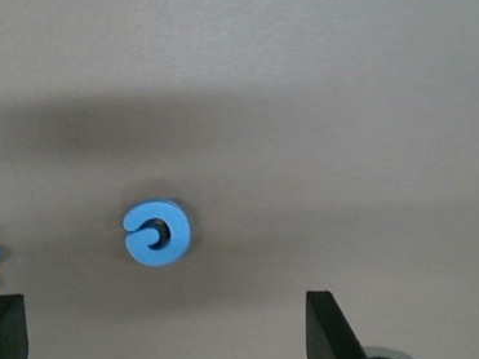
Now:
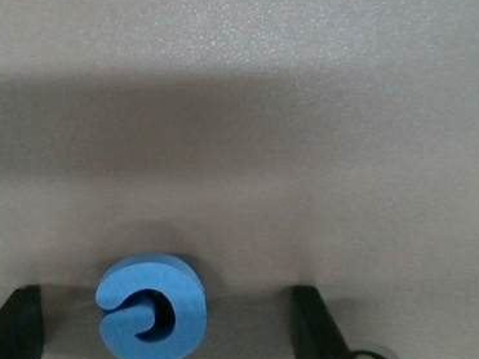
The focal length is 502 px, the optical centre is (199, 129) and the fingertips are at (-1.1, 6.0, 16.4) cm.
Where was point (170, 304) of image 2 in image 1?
[168, 226]
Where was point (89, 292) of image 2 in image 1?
[120, 222]
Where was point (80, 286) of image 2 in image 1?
[113, 219]
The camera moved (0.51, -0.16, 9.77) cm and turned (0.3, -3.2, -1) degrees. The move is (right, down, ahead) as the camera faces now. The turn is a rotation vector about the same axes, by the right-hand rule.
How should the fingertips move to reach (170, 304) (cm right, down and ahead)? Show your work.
In image 1: (168, 226)
Lens distortion: small
With the camera's turn undone = (168, 226) rotated by (-0.3, 3.2, 1) degrees = (194, 228)
Disparity in y = 228 − 304 = -76 px
Pixels from centre = 228 − 129 = 99 px
Depth = (focal length × move down − pixels from centre × move ahead) / disparity = (502 × (-0.16) − 99 × 9.77) / (-76) = (-80.32 − 967.23) / (-76) = -1047.55 / (-76) = 13.8 cm
Right of the camera = (x − centre x) × depth / focal length = (170 − 199) × 13.8 / 502 = -0.8 cm
Down from the camera = (y − centre y) × depth / focal length = (304 − 129) × 13.8 / 502 = 4.8 cm
Offset = (right, down, depth) − fingertips = (-0.8, 4.8, 13.8) − (-1.1, 6.0, 16.4) = (0.3, -1.2, -2.6) cm
Would closing now pinch that exact spot? maybe
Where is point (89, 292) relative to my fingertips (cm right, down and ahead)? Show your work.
In image 1: (120, 222)
Lens distortion: small
With the camera's turn undone = (120, 222) rotated by (-0.3, 3.2, 1) degrees = (147, 223)
Disparity in y = 223 − 292 = -69 px
Pixels from centre = 223 − 129 = 94 px
Depth = (focal length × move down − pixels from centre × move ahead) / disparity = (502 × (-0.16) − 94 × 9.77) / (-69) = (-80.32 − 918.38) / (-69) = -998.7 / (-69) = 14.5 cm
Right of the camera = (x − centre x) × depth / focal length = (89 − 199) × 14.5 / 502 = -3.2 cm
Down from the camera = (y − centre y) × depth / focal length = (292 − 129) × 14.5 / 502 = 4.7 cm
Offset = (right, down, depth) − fingertips = (-3.2, 4.7, 14.5) − (-1.1, 6.0, 16.4) = (-2.1, -1.3, -1.9) cm
Would closing now pinch that exact spot? maybe
